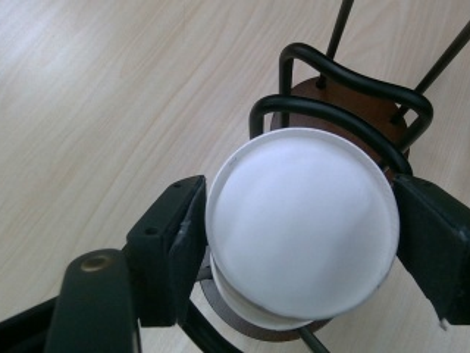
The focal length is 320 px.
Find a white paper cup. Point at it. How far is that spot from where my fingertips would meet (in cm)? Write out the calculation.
Where the fingertips would meet: at (296, 197), depth ≈ 11.4 cm
White paper cup: at (301, 215), depth ≈ 8.1 cm
Forward = object depth − fingertip depth = 8.1 − 11.4 = -3.3 cm
Right of the fingertips ≈ -0.1 cm
Down from the fingertips ≈ 0.2 cm
Straight-line distance = √(forward² + right² + down²) = √((-3.3)² + (-0.1)² + 0.2²) = 3.3 cm
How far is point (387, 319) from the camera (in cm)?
21.1
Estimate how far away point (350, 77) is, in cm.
12.0
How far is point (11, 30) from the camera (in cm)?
28.2
